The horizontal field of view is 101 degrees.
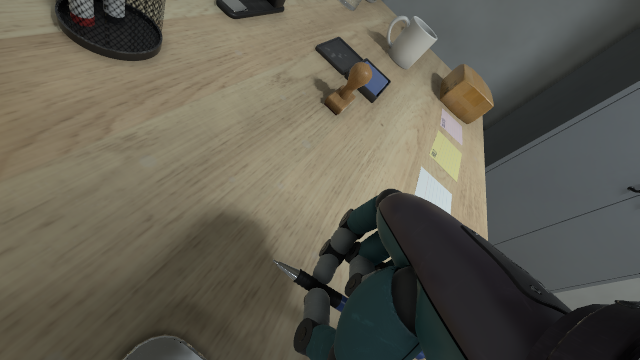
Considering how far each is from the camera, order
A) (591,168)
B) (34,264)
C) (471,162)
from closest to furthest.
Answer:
(34,264), (471,162), (591,168)

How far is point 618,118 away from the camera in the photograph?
1.002 metres

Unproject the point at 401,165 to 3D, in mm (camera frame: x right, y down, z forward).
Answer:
(133, -24, 428)

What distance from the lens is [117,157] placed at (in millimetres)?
205

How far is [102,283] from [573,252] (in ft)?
6.223

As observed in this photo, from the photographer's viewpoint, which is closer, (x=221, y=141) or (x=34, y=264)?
(x=34, y=264)

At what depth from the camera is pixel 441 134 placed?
592mm

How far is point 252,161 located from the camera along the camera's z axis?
0.892 feet

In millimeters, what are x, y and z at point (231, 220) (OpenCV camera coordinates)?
(-76, 35, 227)

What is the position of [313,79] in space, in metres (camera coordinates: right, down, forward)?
(-0.010, -0.161, 0.421)

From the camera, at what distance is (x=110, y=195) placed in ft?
0.619

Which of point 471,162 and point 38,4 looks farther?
point 471,162

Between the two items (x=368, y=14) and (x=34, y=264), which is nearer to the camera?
(x=34, y=264)

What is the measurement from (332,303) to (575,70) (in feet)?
5.923

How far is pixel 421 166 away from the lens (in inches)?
18.22

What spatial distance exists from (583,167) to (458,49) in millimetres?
842

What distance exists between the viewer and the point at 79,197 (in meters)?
0.179

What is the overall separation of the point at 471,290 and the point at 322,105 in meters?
0.355

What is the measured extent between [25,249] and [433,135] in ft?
1.971

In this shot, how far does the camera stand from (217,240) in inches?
8.36

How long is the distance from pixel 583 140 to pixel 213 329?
1.495m

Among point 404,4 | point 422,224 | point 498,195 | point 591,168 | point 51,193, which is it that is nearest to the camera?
point 422,224

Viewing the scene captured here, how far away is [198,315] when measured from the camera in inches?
7.08
